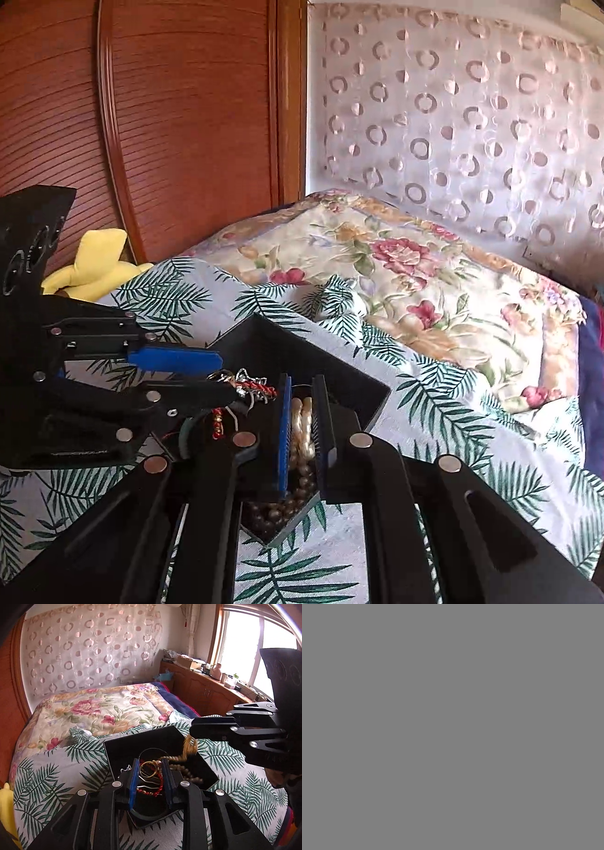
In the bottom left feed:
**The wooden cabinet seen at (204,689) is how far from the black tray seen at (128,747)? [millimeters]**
1450 millimeters

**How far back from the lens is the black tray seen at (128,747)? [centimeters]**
18.7 centimeters

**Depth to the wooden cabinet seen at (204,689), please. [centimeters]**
130.3 centimeters

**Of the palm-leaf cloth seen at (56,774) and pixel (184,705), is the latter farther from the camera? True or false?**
true

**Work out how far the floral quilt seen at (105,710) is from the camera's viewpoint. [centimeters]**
83.3 centimeters

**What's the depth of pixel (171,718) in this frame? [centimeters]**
80.6 centimeters

